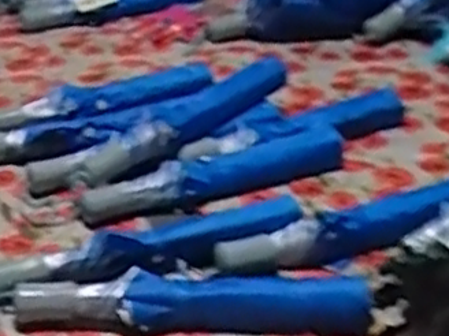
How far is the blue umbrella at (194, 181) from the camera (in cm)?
98.5
